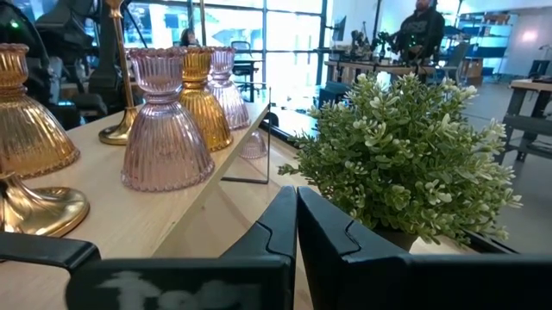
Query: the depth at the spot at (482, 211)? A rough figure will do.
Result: Approximately 8 inches.
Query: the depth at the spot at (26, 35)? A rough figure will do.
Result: Approximately 17 inches.
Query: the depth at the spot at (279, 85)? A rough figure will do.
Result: Approximately 175 inches.
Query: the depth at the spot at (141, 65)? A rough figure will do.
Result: Approximately 7 inches.
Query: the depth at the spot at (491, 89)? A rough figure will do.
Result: Approximately 172 inches.
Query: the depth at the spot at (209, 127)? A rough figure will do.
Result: Approximately 10 inches.
